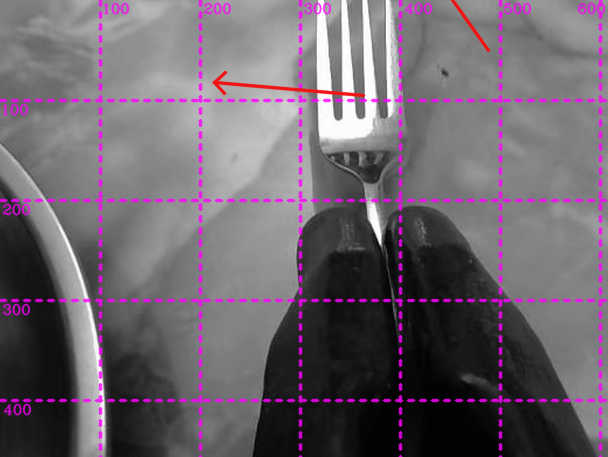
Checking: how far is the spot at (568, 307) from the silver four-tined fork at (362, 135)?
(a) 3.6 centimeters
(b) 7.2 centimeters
(b) 7.2 centimeters

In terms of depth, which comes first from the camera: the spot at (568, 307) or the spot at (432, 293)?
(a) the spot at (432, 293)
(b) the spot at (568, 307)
(a) the spot at (432, 293)

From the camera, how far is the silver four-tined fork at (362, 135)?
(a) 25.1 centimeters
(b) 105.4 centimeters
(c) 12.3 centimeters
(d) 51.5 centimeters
(c) 12.3 centimeters

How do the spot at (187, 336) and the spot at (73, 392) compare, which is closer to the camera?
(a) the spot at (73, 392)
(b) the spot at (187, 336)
(a) the spot at (73, 392)

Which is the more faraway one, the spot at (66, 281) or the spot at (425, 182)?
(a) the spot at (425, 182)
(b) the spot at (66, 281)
(a) the spot at (425, 182)

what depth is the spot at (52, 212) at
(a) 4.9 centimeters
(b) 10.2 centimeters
(b) 10.2 centimeters

